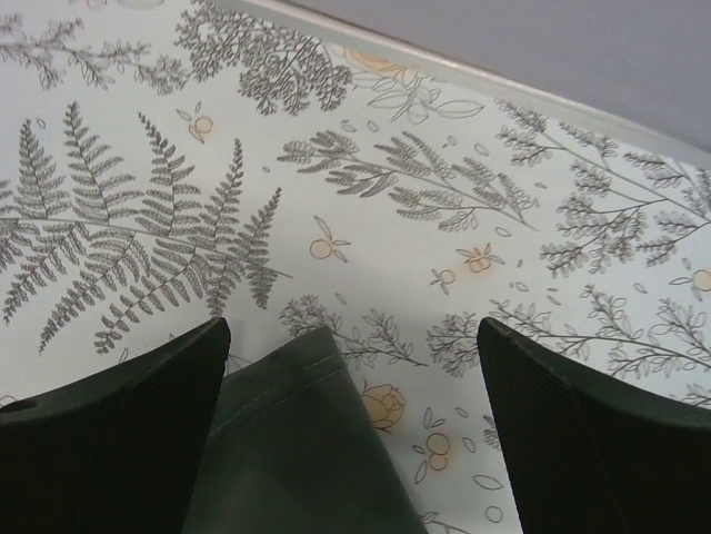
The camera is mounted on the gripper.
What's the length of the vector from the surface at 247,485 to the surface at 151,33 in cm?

19.0 centimeters

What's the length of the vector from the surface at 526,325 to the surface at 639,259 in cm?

5.8 centimeters

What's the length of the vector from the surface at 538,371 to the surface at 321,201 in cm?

11.1 centimeters

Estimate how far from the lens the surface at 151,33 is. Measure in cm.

19.1 centimeters

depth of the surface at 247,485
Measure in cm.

14.4 centimeters

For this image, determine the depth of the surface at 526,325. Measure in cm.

17.4 centimeters

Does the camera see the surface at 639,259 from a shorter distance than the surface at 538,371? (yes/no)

No

